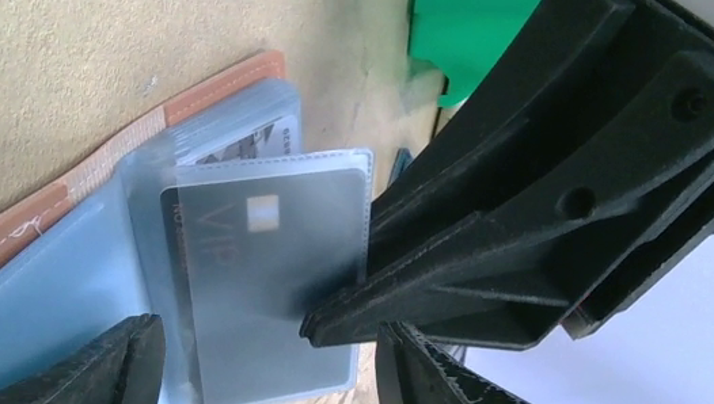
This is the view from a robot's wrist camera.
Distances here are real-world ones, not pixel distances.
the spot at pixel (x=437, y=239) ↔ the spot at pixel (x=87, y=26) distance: 10.4cm
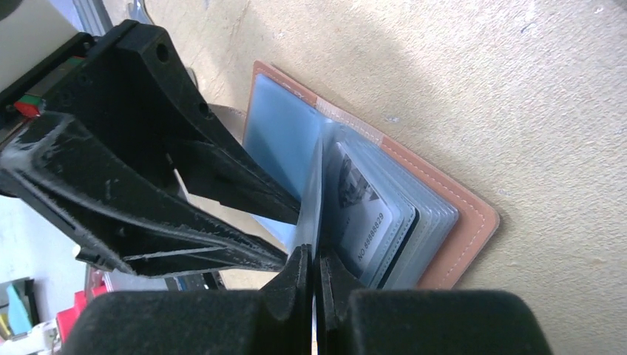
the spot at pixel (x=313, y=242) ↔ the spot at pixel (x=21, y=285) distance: 287.3cm
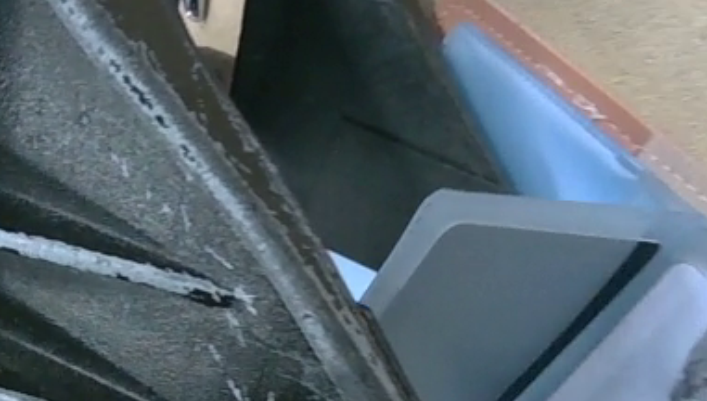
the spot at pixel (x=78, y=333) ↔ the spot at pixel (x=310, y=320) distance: 3.5cm
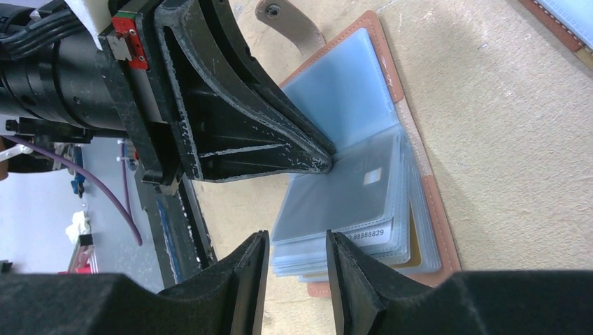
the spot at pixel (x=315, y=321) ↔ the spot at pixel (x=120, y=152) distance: 48.1cm
